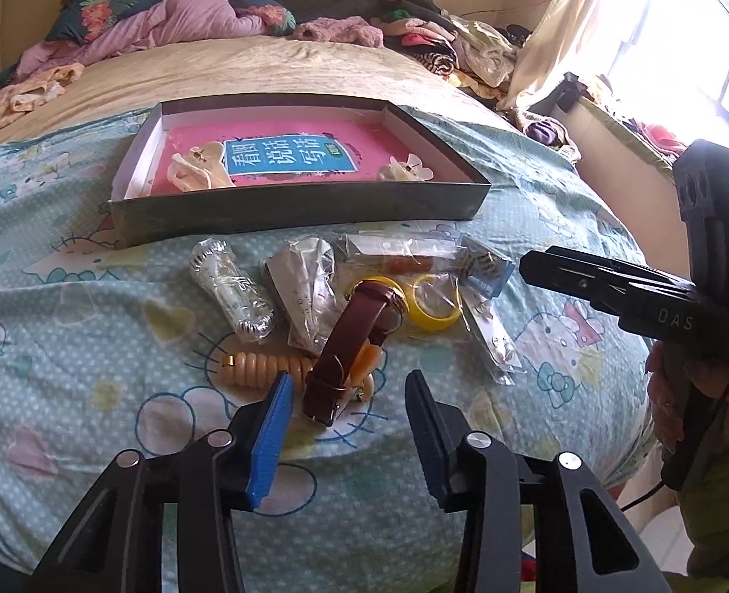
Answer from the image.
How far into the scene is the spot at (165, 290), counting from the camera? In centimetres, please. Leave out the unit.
15.4
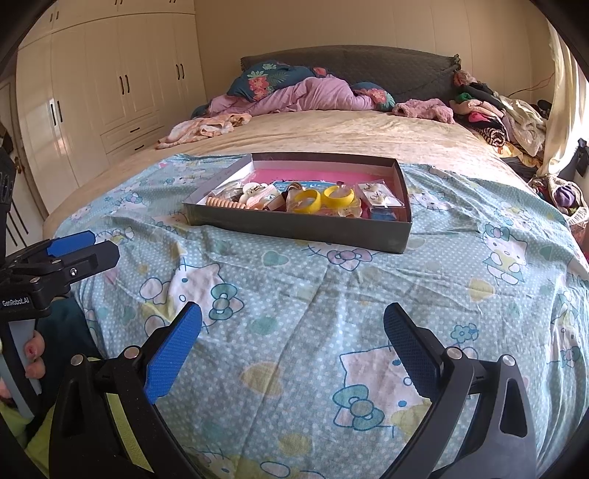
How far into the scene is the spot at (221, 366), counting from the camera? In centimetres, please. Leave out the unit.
15.7
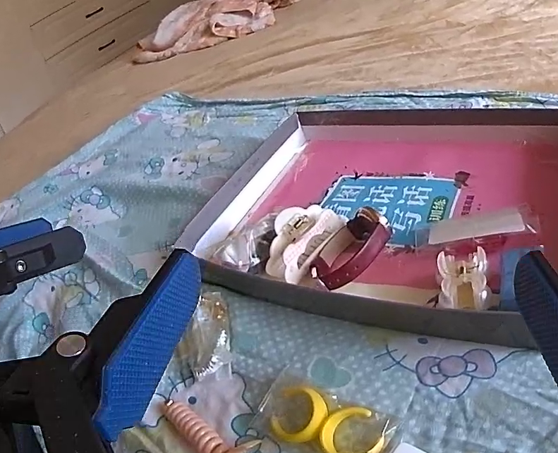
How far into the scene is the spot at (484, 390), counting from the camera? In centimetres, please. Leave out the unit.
21.9
